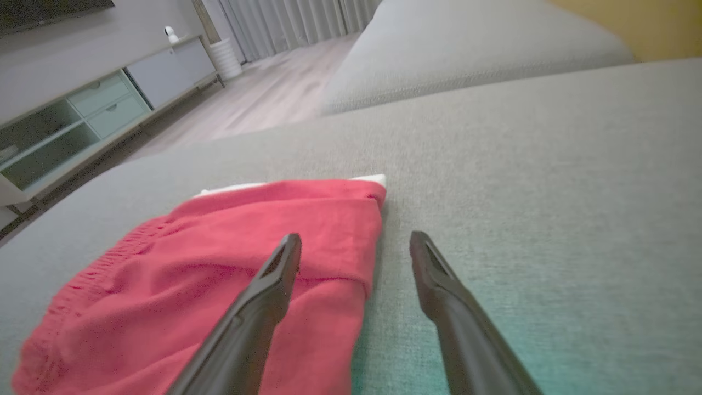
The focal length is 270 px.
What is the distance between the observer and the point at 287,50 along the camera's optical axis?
339.3 cm

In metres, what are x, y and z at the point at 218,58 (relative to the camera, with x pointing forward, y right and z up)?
(2.758, -1.390, 1.676)

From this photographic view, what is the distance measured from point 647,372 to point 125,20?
3.220 meters

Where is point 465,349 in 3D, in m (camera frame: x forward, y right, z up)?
(0.064, 0.027, -0.031)

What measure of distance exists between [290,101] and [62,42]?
159.6 cm

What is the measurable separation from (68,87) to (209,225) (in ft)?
8.414

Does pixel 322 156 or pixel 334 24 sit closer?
pixel 322 156

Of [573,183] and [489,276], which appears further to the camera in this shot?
[573,183]

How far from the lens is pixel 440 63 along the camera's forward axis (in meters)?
0.465

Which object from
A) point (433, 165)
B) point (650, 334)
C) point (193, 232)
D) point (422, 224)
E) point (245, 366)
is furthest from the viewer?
point (433, 165)

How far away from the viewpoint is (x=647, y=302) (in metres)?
0.103

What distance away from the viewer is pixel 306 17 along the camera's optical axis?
3.115 m

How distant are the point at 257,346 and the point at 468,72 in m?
0.508

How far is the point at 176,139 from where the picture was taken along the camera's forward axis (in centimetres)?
182.9

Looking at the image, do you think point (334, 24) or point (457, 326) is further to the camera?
point (334, 24)

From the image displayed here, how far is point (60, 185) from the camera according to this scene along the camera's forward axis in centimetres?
159.4

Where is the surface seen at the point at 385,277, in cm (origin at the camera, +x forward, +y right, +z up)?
(14.2, 1.8, -3.0)

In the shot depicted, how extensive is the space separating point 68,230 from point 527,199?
1.524ft

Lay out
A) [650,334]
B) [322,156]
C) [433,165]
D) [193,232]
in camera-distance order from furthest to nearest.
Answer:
[322,156] > [433,165] > [193,232] > [650,334]

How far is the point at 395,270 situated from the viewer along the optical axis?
0.469 feet

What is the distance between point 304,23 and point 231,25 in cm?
96.6

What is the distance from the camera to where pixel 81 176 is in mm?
1675

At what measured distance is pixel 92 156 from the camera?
165.1 cm
